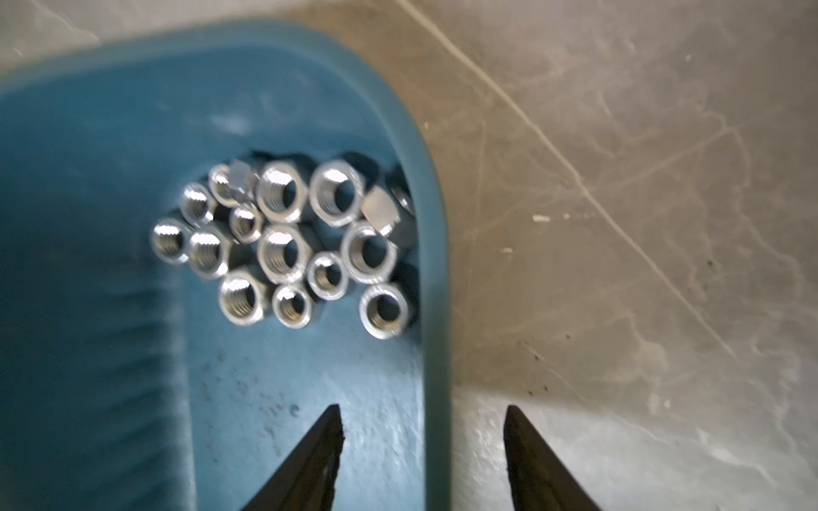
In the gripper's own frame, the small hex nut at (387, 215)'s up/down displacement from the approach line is 2.0 inches up.
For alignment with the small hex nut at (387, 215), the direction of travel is left.
